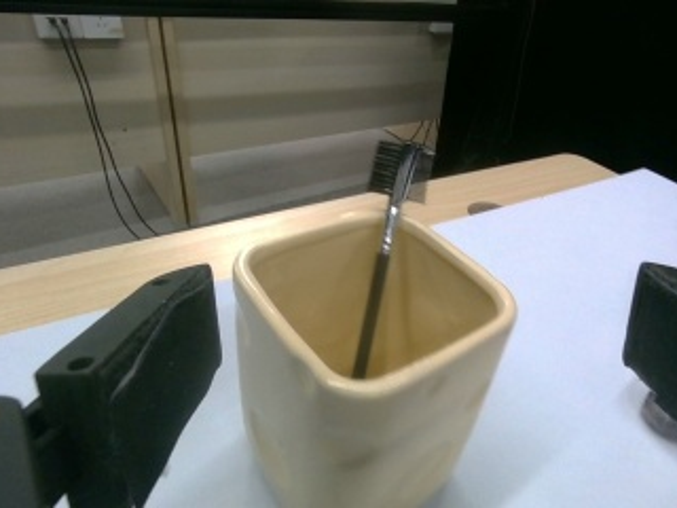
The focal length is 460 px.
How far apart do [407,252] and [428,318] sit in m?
0.031

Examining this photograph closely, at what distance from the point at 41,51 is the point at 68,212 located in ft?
1.818

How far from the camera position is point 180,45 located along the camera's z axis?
4.096 ft

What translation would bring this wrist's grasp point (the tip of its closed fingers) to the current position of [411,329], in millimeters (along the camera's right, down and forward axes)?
(16, 28, 103)

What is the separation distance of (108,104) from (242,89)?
0.367 metres

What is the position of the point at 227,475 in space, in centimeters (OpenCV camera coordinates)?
(-5.0, 10.0, 21.2)

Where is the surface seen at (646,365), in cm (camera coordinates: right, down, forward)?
(6.0, 2.2, 8.5)

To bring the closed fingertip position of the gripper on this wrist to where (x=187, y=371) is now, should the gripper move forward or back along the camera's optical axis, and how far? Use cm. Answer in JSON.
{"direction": "back", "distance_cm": 2.9}

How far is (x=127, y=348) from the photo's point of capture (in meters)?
0.068

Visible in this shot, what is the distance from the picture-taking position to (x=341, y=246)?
19.4cm

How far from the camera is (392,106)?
1729 millimetres

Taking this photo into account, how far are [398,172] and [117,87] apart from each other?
1229 millimetres

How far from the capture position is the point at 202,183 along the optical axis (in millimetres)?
1598

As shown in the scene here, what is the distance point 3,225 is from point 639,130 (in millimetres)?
1771

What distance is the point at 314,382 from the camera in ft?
0.417

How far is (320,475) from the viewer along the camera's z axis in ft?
0.492

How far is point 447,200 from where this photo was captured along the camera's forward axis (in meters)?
0.483

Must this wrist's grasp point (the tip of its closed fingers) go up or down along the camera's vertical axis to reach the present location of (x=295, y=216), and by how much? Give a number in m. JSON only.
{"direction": "up", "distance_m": 0.042}

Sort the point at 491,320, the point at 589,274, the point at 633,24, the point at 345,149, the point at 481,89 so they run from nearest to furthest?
the point at 491,320 < the point at 589,274 < the point at 633,24 < the point at 481,89 < the point at 345,149

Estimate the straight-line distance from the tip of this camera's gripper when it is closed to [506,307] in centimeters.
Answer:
5.7

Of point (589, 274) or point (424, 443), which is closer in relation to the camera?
point (424, 443)

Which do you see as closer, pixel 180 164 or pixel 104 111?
pixel 104 111

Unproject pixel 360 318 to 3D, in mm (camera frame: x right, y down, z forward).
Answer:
(11, 31, 218)

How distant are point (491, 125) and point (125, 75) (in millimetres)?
1036

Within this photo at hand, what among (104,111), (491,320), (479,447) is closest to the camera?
(491,320)

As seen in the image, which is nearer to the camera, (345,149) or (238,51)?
(238,51)

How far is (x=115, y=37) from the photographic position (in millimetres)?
1131
